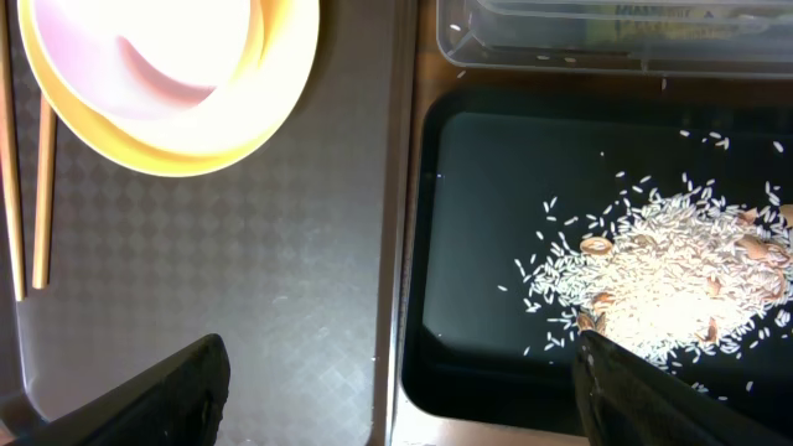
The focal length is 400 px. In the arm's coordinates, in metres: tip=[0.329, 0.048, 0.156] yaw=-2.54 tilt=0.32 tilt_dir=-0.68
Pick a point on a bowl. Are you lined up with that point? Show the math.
Bowl: at (133, 159)
Spot straight below the gripper: (418, 245)
Error right in the image ≈ -0.181 m
Error up in the image ≈ 0.054 m
Image right, in the arm's axes = (cos(yaw), sin(yaw)) = (cos(-2.54), sin(-2.54)) = (-0.824, -0.566)
Image up, in the arm's axes = (-sin(yaw), cos(yaw)) = (0.566, -0.824)
Move = error right · image right + error up · image up = -0.181 · (-0.824, -0.566) + 0.054 · (0.566, -0.824) = (0.180, 0.058) m
Goal = tip + move = (0.329, 0.048) + (0.180, 0.058) = (0.509, 0.106) m
Length of the move = √(0.180² + 0.058²) = 0.189 m
Lined up (within 0.02 m)? 0.189 ≥ 0.02, so no
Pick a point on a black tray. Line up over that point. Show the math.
Black tray: at (513, 144)
Spot straight below the gripper: (418, 245)
Error right in the image ≈ 0.057 m
Error up in the image ≈ 0.064 m
Image right, in the arm's axes = (cos(yaw), sin(yaw)) = (cos(-2.54), sin(-2.54)) = (-0.824, -0.566)
Image up, in the arm's axes = (-sin(yaw), cos(yaw)) = (0.566, -0.824)
Move = error right · image right + error up · image up = 0.057 · (-0.824, -0.566) + 0.064 · (0.566, -0.824) = (-0.011, -0.085) m
Goal = tip + move = (0.329, 0.048) + (-0.011, -0.085) = (0.318, -0.037) m
Length of the move = √((-0.011)² + (-0.085)²) = 0.086 m
Lined up already (within 0.02 m)? 0.086 ≥ 0.02, so no
